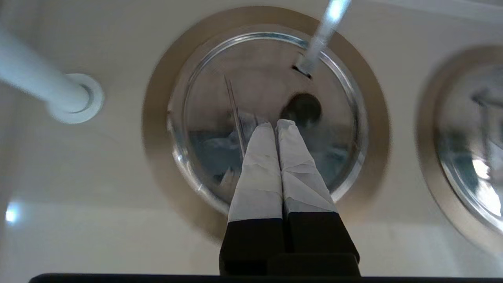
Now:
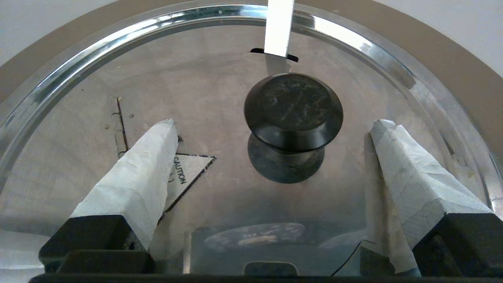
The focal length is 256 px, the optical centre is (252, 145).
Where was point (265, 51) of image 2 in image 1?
[298, 69]
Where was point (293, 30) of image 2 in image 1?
[315, 59]
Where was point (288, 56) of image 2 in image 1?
[308, 75]
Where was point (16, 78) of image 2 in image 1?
[179, 57]
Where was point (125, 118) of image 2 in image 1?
[233, 92]
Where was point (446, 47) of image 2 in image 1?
[379, 87]
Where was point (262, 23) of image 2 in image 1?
[300, 50]
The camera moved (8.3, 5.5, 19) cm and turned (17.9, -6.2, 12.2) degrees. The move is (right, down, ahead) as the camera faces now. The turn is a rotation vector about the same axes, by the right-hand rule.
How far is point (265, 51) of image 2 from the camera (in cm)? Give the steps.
Same point in image 1: (298, 69)
Lens distortion: small
Corrected for the turn = (298, 69) rotated by (-17.9, 6.2, -12.2) degrees = (316, 139)
Parallax in y = 139 - 51 = 88 px
Pixels from centre = 139 - 145 = -6 px
Depth = (focal length * move down - pixels from centre * move ahead) / parallax = (256 * 5.5 - (-6) * 19) / 88 = (1408 - (-114)) / 88 = 1522 / 88 = 17.3 cm
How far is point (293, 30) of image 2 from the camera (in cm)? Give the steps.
Same point in image 1: (315, 59)
Lens distortion: small
Corrected for the turn = (315, 59) rotated by (-17.9, 6.2, -12.2) degrees = (330, 127)
Parallax in y = 127 - 30 = 97 px
Pixels from centre = 127 - 145 = -18 px
Depth = (focal length * move down - pixels from centre * move ahead) / parallax = (256 * 5.5 - (-18) * 19) / 97 = (1408 - (-342)) / 97 = 1750 / 97 = 18.0 cm
